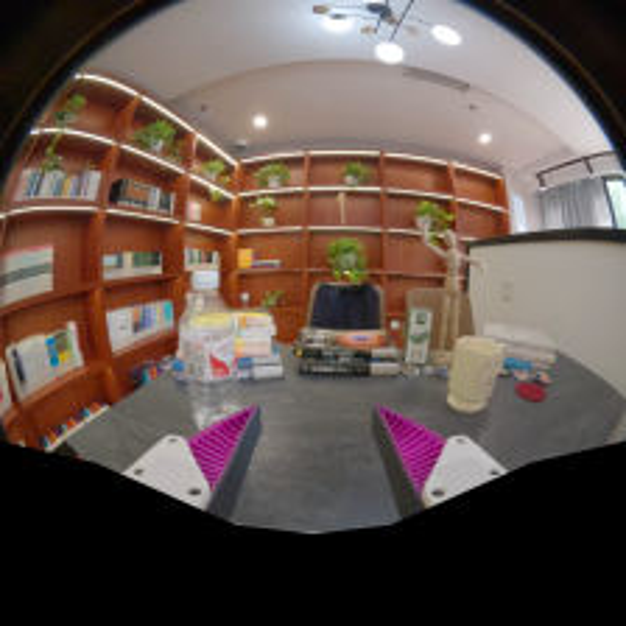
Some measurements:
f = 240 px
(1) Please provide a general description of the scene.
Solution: The scene shows a dark table in a room lined with reddish-brown wooden shelves that hold books and green plants. On the table are a clear plastic bottle, stacks of books, a wooden mannequin figure and a pale cup. Two gripper fingers with magenta inner surfaces extend over the near side of the table.
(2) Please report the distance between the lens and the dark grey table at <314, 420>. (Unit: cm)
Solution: The distance from the camera to the dark grey table at <314, 420> comes out to 34.8 centimetres.
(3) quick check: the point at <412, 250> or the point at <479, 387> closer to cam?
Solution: When the point at <412, 250> and the point at <479, 387> are compared by distance to the camera, the closer is the point at <479, 387>.
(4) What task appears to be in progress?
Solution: Possibly handling objects on a tabletop.
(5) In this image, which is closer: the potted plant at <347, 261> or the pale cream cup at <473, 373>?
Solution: From the camera's viewpoint, the closer of the potted plant at <347, 261> and the pale cream cup at <473, 373> is the pale cream cup.
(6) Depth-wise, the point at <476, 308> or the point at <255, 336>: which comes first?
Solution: Looking at the point at <476, 308> and the point at <255, 336>, what sits nearer the lens is the point at <255, 336>.
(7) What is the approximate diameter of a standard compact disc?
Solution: A standard compact disc is approximately 12 centimetres in diameter.
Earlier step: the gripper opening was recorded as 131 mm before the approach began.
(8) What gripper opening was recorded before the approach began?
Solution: 131 mm
